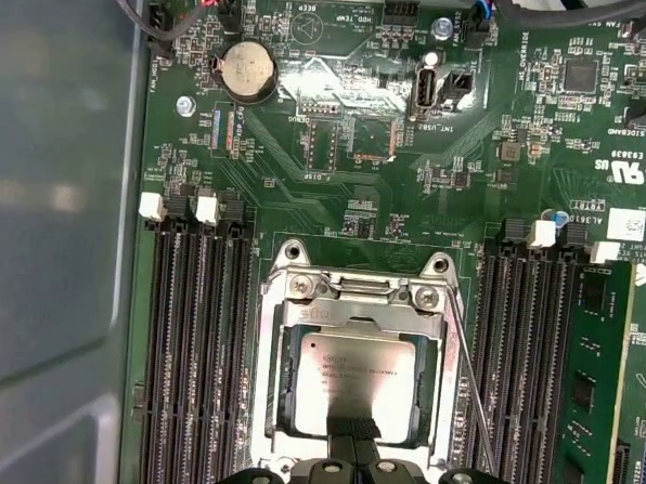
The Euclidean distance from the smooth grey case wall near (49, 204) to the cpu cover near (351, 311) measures 10.3 centimetres.
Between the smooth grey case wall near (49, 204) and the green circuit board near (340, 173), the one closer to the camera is the smooth grey case wall.
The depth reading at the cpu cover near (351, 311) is 15.7 centimetres.
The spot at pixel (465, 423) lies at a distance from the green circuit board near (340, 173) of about 10.6 centimetres.
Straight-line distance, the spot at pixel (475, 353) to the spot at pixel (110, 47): 16.9 centimetres.
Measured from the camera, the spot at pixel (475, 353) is 15.9 centimetres away.
